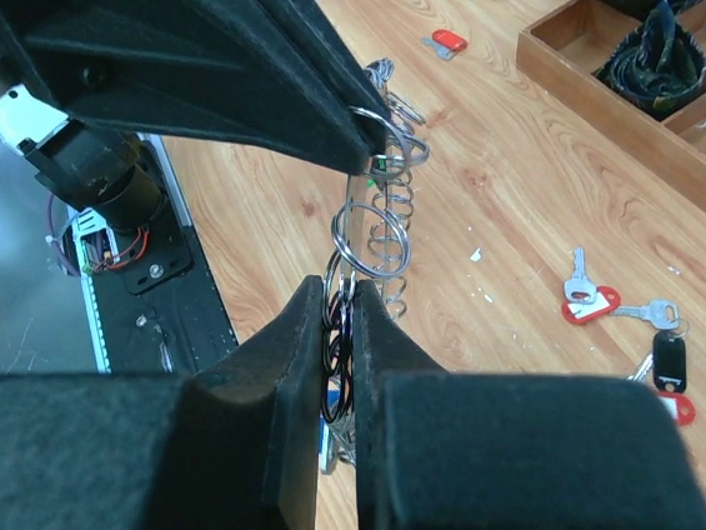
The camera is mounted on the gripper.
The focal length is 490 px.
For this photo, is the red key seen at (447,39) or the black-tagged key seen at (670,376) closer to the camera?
black-tagged key
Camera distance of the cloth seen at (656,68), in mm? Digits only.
424
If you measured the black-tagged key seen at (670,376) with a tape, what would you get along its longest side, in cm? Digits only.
4
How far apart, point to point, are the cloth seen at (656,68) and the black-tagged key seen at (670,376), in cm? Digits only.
26
